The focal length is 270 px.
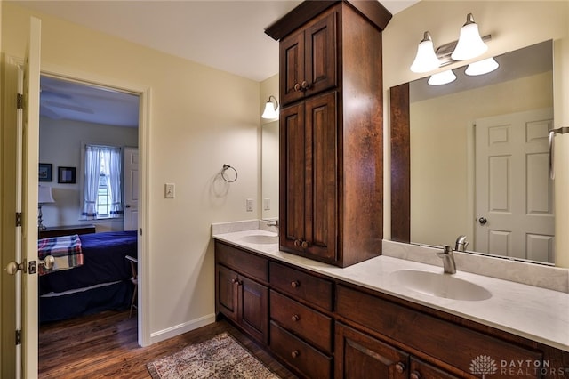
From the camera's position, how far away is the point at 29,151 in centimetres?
115

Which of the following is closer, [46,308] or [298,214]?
[298,214]

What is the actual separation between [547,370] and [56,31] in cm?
297

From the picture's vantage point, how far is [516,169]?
1.32m

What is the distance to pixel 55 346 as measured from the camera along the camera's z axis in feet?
6.99

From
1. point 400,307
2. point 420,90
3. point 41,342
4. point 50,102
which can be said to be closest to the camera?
point 400,307

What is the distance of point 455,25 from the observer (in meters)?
1.49

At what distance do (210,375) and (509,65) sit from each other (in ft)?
8.13

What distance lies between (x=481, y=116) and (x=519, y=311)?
3.21 ft

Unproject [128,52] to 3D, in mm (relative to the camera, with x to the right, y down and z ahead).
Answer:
(-1199, -1049, 2074)

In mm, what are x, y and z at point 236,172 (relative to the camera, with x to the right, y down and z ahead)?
(-475, -173, 2697)

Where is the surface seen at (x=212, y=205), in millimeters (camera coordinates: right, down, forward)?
(-678, 154, 2527)

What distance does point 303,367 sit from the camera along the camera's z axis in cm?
161

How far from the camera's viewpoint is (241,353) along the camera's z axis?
6.64 ft

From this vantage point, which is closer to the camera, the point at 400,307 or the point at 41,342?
the point at 400,307

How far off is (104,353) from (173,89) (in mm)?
2148

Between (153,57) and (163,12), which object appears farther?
(153,57)

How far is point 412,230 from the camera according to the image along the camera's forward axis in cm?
168

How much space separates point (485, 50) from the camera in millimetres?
1361

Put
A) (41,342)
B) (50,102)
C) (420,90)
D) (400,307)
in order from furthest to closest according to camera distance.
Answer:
(50,102) > (41,342) > (420,90) > (400,307)

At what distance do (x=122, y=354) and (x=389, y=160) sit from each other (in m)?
2.40

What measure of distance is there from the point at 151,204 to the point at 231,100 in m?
1.23

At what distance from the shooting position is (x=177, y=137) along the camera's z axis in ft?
7.58
